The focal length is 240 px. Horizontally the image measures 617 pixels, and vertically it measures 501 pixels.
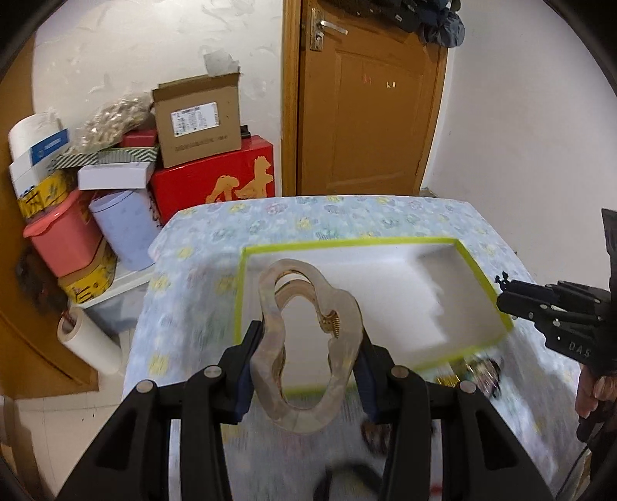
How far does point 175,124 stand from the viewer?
1.612 ft

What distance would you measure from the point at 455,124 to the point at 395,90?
0.477m

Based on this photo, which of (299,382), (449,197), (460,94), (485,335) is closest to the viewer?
(299,382)

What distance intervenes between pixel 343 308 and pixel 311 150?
0.905 meters

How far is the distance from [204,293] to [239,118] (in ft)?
1.871

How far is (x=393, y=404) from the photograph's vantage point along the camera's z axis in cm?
6.2

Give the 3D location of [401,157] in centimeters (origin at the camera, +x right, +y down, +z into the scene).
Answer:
(51.6, -57.3, 110.6)

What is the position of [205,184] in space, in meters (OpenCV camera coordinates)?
(-0.301, -0.241, 0.645)

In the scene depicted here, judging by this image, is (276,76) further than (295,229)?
Yes

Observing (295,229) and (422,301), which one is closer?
(422,301)

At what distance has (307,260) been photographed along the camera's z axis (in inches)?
10.45

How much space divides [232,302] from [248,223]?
0.138 metres

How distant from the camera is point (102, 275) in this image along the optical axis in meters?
0.510

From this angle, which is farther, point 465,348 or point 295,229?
point 295,229

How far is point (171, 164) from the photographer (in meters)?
0.561

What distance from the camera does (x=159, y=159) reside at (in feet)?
1.881

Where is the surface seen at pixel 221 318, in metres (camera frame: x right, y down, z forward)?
(-0.083, 0.054, 0.221)

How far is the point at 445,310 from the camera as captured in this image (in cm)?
23.1

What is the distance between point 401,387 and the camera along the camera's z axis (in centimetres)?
6.5

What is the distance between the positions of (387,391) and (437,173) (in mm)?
1557

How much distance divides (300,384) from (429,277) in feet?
0.650

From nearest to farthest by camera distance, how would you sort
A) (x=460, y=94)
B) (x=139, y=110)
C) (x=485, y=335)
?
(x=485, y=335) < (x=139, y=110) < (x=460, y=94)

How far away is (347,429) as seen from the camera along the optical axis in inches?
5.97
